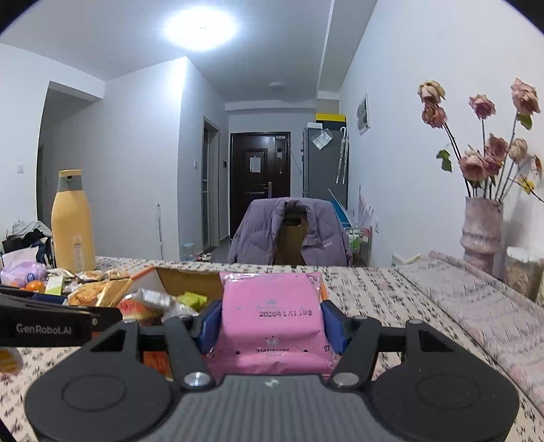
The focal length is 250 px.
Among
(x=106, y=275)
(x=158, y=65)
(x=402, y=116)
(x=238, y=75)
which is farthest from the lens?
(x=238, y=75)

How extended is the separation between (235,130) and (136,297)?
4.864m

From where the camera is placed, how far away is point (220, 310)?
126 mm

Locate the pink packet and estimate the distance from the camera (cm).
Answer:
(272, 320), 12.4 cm

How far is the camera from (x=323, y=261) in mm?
1204

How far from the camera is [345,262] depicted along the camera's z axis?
1.242 metres

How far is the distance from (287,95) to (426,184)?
366.2 cm

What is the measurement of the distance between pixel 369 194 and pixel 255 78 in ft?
8.610

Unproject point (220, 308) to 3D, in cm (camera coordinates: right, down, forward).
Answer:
(-2.7, 3.3, 12.7)

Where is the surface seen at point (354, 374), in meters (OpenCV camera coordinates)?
(0.022, 0.034, 0.059)

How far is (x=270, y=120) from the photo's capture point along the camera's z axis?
4448mm

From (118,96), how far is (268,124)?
2851 millimetres

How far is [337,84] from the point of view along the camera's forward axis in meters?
2.959

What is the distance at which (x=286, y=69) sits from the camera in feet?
9.538

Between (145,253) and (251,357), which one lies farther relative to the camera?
(145,253)

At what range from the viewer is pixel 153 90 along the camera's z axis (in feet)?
7.990

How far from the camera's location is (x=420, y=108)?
997mm

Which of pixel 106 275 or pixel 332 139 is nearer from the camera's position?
pixel 106 275
